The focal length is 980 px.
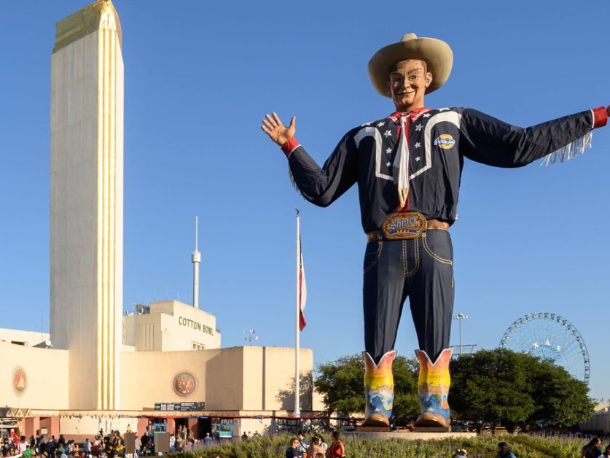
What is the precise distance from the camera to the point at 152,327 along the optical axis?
65439mm

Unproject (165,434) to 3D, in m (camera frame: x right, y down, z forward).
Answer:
(-4.42, 6.52, 30.92)

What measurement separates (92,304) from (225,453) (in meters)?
35.8

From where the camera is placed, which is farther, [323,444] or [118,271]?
[118,271]

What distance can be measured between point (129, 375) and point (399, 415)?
15529 millimetres

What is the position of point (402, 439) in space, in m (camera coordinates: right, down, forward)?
(1.55, 3.34, 15.56)

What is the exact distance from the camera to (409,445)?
15.3 m

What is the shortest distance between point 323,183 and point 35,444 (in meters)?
27.6

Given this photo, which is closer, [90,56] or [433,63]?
[433,63]

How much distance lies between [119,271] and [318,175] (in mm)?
38295

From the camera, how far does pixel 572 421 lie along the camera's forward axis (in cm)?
5504

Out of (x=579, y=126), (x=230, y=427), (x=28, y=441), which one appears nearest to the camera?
(x=579, y=126)

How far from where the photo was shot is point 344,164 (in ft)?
55.3

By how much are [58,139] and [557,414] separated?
3176cm

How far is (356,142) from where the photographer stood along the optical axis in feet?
55.4

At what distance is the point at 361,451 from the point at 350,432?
1.48 meters

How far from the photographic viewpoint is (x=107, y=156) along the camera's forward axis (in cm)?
5295

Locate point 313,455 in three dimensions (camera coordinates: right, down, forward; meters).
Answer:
(0.14, 3.54, 15.27)

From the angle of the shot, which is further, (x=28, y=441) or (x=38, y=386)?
(x=38, y=386)

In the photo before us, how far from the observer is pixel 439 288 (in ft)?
51.4

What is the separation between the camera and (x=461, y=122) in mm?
16388

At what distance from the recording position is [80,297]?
5304cm

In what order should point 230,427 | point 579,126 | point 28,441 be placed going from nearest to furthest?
point 579,126 < point 28,441 < point 230,427
